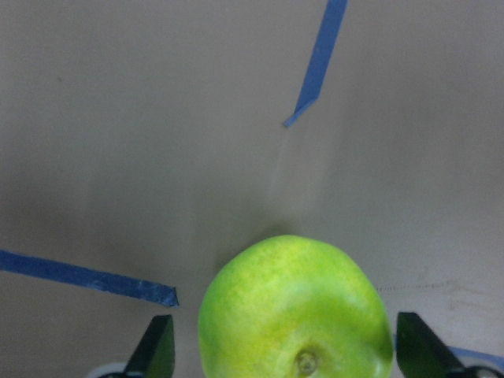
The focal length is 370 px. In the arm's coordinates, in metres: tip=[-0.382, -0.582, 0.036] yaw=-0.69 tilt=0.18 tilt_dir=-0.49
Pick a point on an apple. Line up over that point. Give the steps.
Apple: pixel (291, 310)
Going straight down, the gripper lands at: (282, 321)
Error right in the image ≈ -0.002 m
Error up in the image ≈ 0.015 m
Image right, in the arm's axes = (cos(yaw), sin(yaw)) = (cos(-0.69), sin(-0.69)) = (0.771, -0.637)
Image up, in the arm's axes = (-sin(yaw), cos(yaw)) = (0.637, 0.771)
Move = error right × image right + error up × image up = -0.002 × (0.771, -0.637) + 0.015 × (0.637, 0.771) = (0.008, 0.013) m
Goal = tip + move = (-0.382, -0.582) + (0.008, 0.013) = (-0.374, -0.569) m
Distance to move = √(0.008² + 0.013²) = 0.015 m
Lined up before the move (within 0.02 m)? 0.015 < 0.02, so yes
